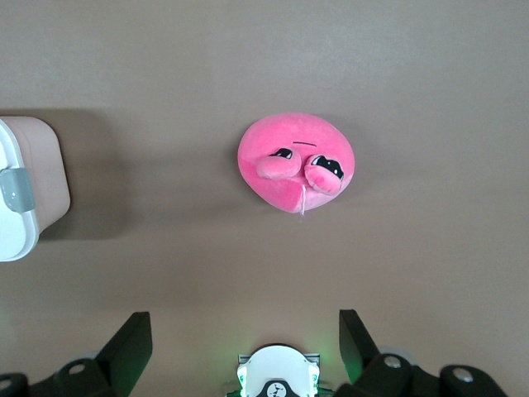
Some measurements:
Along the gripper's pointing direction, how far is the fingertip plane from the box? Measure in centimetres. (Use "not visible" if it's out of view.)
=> 29.9 cm.
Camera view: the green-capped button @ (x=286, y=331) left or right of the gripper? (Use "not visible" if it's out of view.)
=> not visible
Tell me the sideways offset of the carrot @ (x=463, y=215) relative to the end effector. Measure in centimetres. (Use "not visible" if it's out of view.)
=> not visible
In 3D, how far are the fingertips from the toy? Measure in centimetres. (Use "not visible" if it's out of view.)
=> 27.6 cm.
